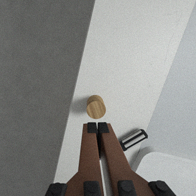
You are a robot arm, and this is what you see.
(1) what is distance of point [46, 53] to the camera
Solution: 769 mm
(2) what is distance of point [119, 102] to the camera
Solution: 216 mm
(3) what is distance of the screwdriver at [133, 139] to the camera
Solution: 220 mm
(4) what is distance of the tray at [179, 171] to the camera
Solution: 265 mm
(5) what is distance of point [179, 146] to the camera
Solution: 250 mm
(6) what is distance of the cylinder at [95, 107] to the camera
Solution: 180 mm
